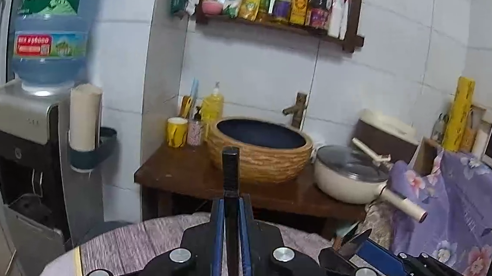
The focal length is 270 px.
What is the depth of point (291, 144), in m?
1.020
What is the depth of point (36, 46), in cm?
54.8
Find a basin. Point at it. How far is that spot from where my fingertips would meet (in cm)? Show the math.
Where the fingertips would meet: at (230, 205), depth ~ 13.1 cm
Basin: at (274, 152), depth ~ 80.0 cm
Forward = object depth - fingertip depth = 80.0 - 13.1 = 66.9 cm
Right of the fingertips ~ 13.3 cm
Down from the fingertips ~ 1.6 cm
Distance = sqrt(forward**2 + right**2 + down**2) = sqrt(66.9**2 + 13.3**2 + 1.6**2) = 68.2 cm
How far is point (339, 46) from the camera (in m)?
1.078
